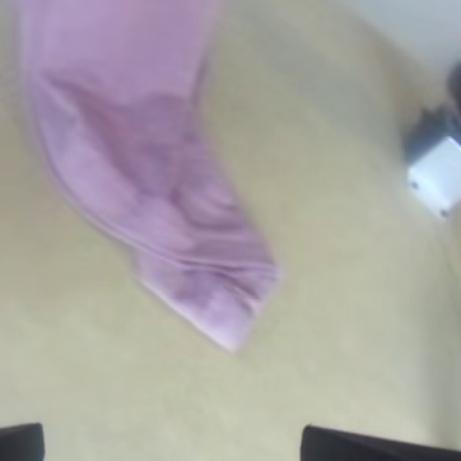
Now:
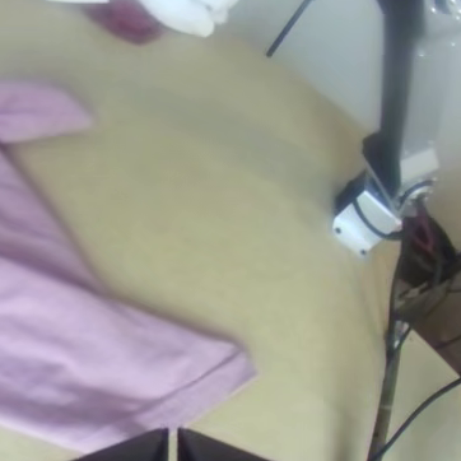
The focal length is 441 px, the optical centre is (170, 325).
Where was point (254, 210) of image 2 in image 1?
[318, 161]
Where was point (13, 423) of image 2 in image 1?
out of view
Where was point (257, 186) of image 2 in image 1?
[316, 127]
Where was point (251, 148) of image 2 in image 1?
[300, 77]
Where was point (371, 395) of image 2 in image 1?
out of view
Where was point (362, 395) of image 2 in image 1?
[460, 409]
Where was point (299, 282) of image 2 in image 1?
[385, 260]
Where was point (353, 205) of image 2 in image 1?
[434, 154]
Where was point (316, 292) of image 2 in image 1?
[404, 273]
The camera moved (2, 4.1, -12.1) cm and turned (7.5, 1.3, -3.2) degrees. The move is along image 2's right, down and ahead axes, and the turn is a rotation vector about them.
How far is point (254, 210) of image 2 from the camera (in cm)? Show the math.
In image 1: (318, 161)
Lens distortion: too large to triangulate
Depth ≈ 42.0 cm
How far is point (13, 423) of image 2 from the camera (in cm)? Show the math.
In image 1: out of view, so can't triangulate
Depth ≈ 25.6 cm
